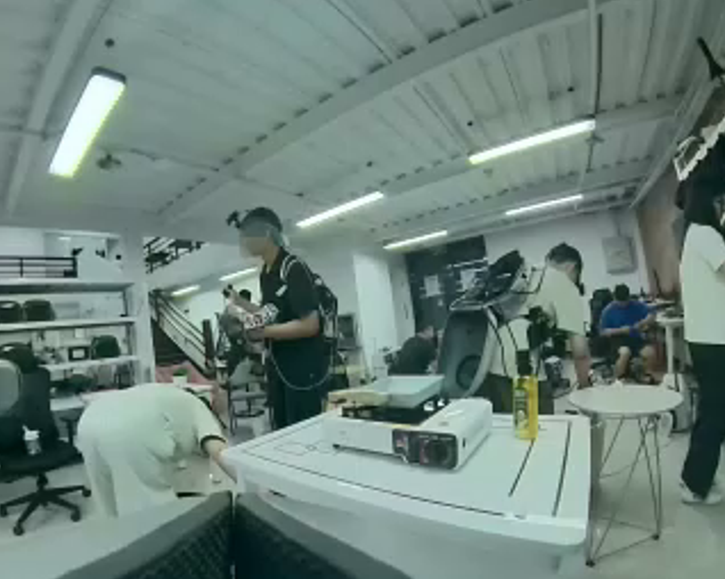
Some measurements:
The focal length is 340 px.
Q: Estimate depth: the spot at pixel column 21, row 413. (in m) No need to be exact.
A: 1.55 m.
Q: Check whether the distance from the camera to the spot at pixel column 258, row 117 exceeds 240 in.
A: No.
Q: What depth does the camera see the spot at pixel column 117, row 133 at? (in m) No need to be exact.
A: 2.38 m.
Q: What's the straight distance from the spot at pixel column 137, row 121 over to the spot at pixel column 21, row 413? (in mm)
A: 2601 mm.
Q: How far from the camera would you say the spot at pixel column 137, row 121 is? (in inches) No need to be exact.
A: 93 in.
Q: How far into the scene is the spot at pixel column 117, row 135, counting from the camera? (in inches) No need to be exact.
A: 95 in.
